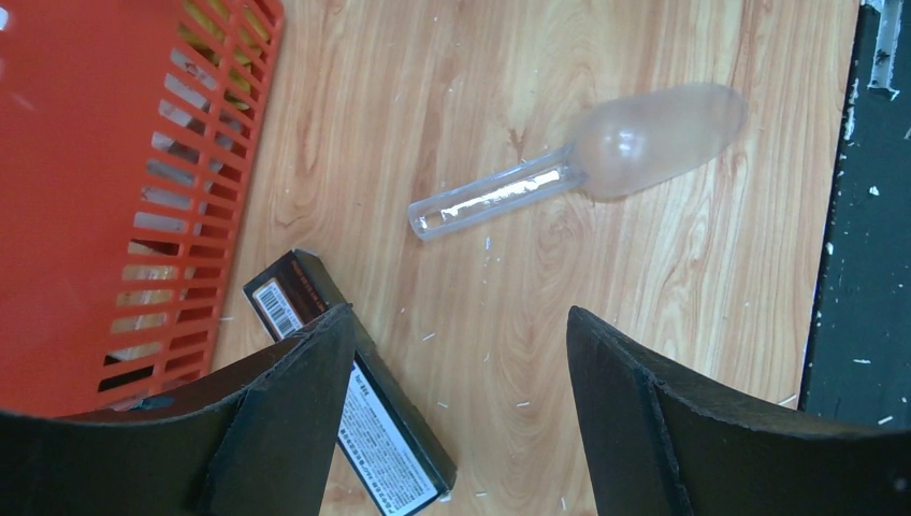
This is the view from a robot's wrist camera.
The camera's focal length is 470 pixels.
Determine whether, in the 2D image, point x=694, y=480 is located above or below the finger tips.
below

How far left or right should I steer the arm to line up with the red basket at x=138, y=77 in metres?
left 0.17 meters

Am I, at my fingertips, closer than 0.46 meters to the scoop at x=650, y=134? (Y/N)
Y

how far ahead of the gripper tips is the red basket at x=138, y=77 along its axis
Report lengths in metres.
roughly 0.14 meters

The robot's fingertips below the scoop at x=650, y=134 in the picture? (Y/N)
Y

